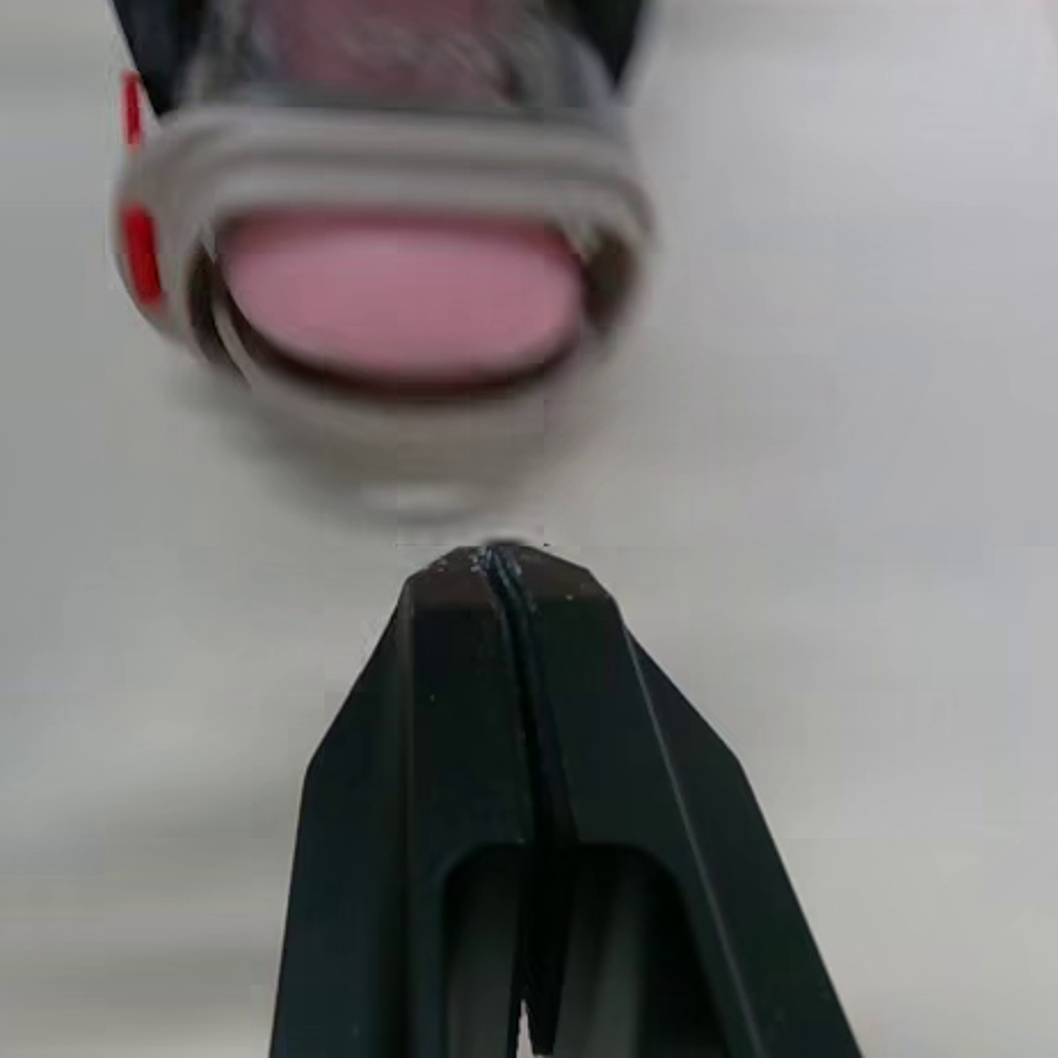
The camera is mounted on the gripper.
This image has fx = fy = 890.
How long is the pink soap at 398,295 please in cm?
In real life, the pink soap at 398,295 is about 4.8 cm long.

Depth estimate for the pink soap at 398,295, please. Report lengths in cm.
The image puts the pink soap at 398,295 at a depth of 11.7 cm.

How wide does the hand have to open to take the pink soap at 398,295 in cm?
The pink soap at 398,295 measures 2.2 cm across.

